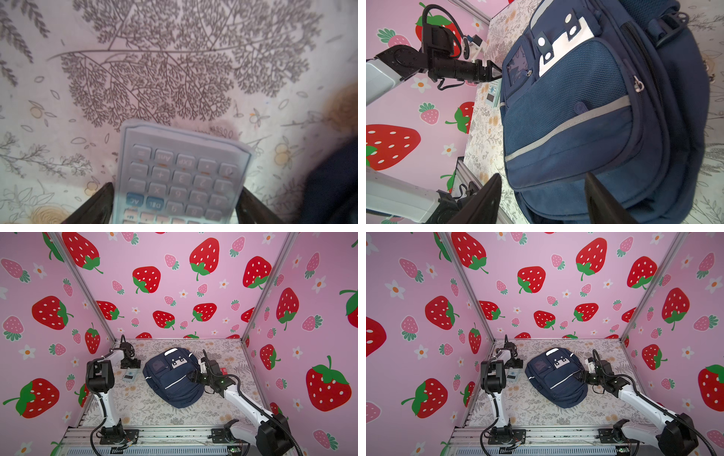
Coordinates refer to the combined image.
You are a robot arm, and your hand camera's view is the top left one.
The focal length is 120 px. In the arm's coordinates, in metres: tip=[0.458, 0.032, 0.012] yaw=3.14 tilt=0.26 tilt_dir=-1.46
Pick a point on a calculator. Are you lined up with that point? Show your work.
Calculator: pixel (180, 174)
Where the gripper would land: (172, 190)
Error right in the picture ≈ 0.005 m
Error up in the picture ≈ 0.021 m
Picture right, in the arm's axes = (cos(yaw), sin(yaw)) = (cos(3.14), sin(3.14)) = (-1.000, 0.002)
Picture up, in the arm's axes = (-sin(yaw), cos(yaw)) = (-0.002, -1.000)
Move = error right · picture right + error up · picture up = 0.005 · (-1.000, 0.002) + 0.021 · (-0.002, -1.000) = (-0.005, -0.021) m
Target = tip + move = (0.458, 0.032) + (-0.005, -0.021) = (0.453, 0.011) m
Length of the move = √((-0.005)² + (-0.021)²) = 0.022 m
Lined up (within 0.02 m)? 0.022 ≥ 0.02, so no
